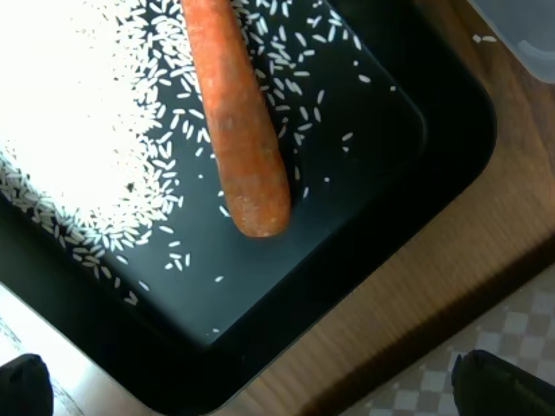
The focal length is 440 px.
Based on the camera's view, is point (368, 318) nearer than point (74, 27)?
No

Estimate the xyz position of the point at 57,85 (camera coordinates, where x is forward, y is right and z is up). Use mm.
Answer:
(188, -97, 54)

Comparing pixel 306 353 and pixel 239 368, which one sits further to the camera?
pixel 306 353

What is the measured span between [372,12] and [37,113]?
0.496 ft

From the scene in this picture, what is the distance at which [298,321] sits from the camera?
0.612 ft

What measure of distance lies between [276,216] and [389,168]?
0.06 metres

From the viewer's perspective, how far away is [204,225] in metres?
0.21

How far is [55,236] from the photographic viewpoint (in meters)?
0.20

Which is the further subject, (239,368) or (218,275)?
(218,275)

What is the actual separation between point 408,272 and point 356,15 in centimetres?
12.5

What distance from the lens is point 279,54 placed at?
19.7 centimetres

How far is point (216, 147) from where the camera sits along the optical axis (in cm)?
18.4

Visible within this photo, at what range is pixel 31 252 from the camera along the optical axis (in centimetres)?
18.9

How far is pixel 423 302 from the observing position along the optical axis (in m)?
0.23

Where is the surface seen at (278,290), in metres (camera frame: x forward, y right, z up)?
(0.214, 0.000, -0.040)

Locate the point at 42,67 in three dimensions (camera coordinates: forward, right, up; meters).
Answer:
(0.186, -0.103, 0.061)

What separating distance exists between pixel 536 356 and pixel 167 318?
0.648 ft

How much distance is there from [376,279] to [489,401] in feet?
0.47

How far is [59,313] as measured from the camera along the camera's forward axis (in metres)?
0.17

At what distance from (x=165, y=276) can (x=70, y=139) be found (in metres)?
0.08

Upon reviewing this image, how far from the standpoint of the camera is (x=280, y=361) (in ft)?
0.75
